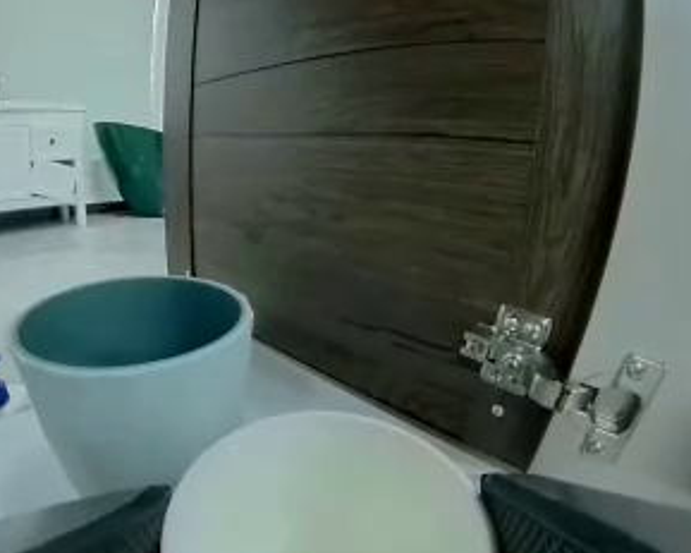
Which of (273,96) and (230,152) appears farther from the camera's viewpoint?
(230,152)

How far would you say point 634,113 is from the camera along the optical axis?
0.435 feet

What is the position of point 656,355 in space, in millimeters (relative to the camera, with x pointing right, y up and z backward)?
(144, -33, -136)

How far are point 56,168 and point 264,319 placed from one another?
243.1cm

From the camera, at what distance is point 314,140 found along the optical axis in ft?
0.87

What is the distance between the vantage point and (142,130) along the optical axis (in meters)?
2.15

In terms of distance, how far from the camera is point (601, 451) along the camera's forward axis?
0.15m

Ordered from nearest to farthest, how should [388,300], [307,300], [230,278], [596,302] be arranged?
[596,302], [388,300], [307,300], [230,278]

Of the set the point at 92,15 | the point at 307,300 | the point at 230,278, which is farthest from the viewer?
the point at 92,15

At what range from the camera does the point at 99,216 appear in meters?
2.38

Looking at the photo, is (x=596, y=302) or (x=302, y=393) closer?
(x=596, y=302)

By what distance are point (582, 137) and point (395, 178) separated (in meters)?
0.11

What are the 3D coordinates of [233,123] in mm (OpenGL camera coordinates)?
(-103, 144, -317)

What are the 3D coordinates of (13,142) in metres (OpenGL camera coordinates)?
(-1.925, 0.843, -1.592)

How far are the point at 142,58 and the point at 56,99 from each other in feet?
2.79

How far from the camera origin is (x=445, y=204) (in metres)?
0.21

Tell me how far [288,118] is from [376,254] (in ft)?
0.43

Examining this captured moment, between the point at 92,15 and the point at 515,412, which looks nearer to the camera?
the point at 515,412

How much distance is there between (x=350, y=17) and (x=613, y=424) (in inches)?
11.54

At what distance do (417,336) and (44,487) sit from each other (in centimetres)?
24.9

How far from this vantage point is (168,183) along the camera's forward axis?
15.65 inches

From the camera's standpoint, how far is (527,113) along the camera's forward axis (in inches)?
6.85

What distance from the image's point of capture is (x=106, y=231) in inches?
75.79
